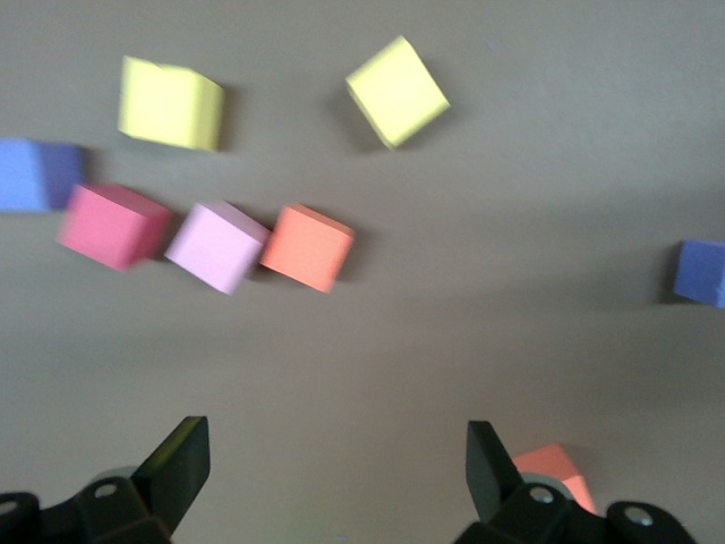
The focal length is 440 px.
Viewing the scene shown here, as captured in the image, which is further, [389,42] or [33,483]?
[33,483]

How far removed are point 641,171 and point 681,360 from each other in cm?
22.2

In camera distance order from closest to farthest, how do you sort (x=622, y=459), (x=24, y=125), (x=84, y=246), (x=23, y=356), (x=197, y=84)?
1. (x=197, y=84)
2. (x=84, y=246)
3. (x=24, y=125)
4. (x=23, y=356)
5. (x=622, y=459)

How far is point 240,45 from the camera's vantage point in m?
0.420

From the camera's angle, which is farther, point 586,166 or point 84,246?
point 586,166

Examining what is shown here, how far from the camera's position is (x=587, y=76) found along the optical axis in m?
0.427

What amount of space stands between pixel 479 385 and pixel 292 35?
41.5cm

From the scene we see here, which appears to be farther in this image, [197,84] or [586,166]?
[586,166]

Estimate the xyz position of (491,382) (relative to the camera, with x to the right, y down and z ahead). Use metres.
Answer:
(0.142, 0.120, 0.498)

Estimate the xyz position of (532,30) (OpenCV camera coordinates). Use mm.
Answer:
(160, -237, 418)

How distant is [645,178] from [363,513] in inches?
19.55

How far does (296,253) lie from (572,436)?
388 mm

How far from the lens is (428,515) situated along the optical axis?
536 mm

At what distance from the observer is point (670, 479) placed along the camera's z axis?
52.7cm

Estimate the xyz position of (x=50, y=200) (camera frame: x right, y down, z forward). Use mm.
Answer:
(-294, -71, 404)

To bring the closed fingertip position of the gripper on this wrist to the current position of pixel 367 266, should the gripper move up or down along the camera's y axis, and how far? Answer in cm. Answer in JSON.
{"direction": "up", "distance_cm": 7.3}

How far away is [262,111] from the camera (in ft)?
1.424

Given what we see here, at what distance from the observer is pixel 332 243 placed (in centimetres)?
40.2

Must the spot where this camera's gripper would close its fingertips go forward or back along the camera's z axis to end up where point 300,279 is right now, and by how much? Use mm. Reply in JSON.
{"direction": "forward", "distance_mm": 245}

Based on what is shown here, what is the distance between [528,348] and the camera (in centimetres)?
48.9

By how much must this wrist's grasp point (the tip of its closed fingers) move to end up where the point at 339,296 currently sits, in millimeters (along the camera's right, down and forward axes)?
(-19, -41, 311)

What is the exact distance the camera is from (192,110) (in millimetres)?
378

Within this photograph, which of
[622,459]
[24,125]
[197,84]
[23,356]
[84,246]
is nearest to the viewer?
[197,84]

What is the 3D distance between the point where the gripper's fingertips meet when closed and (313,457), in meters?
0.389

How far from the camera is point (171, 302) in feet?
1.563

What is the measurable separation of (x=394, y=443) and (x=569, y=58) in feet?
1.474

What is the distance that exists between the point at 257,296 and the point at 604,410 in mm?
418
